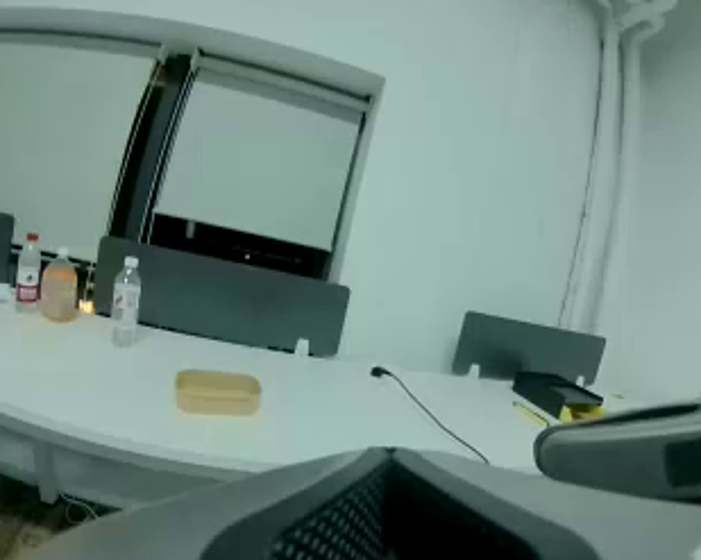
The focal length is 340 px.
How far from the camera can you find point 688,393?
100.2 cm

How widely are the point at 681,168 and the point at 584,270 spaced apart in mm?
721

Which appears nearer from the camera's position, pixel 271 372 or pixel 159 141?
pixel 271 372

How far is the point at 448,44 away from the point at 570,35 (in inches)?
32.24

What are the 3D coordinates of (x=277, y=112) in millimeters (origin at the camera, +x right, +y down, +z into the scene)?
(-294, -661, 1270)

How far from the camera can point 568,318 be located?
1.383 m

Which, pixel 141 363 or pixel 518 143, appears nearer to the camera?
pixel 141 363

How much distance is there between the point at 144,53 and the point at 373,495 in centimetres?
160.1

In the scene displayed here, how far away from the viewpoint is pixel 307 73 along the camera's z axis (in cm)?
122.5

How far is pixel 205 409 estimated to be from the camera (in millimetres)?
603

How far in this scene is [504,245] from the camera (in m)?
1.322

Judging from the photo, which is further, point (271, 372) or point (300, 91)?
point (300, 91)

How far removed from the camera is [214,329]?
1034mm

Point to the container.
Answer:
(214, 388)

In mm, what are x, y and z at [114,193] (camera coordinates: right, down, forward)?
(-873, -314, 1128)

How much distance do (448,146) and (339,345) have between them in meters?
0.844

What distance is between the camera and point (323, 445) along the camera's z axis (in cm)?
59.3

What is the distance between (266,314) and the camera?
1.054 metres
